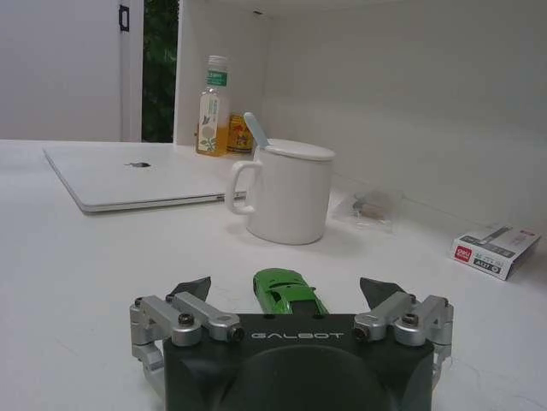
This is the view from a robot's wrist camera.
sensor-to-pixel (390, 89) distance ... 609 millimetres
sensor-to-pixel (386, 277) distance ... 311 millimetres
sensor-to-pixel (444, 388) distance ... 191 millimetres
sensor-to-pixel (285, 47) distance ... 817 millimetres
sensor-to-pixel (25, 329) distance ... 191 millimetres
